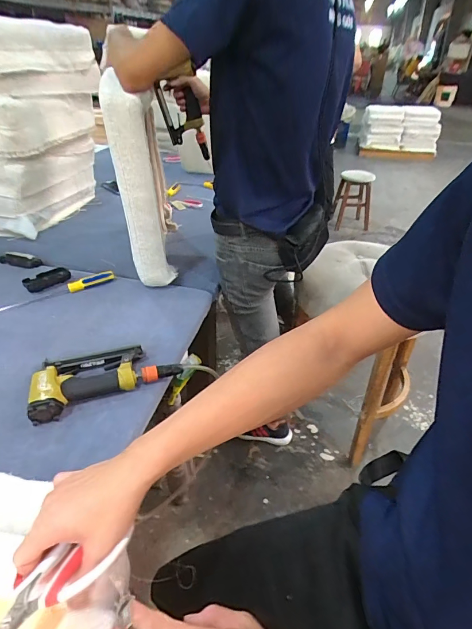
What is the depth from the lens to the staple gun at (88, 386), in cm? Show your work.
Opposite edges: (29, 419), (179, 363)
Physical size across the view ~ 29.7 cm
Size in pixels = sqrt((179 - 29)**2 + (419 - 363)**2) = 160 px
Focal length ~ 380 px
Distance = focal length * physical size / size in pixels = 380 * 29.7 / 160 = 70.5 cm
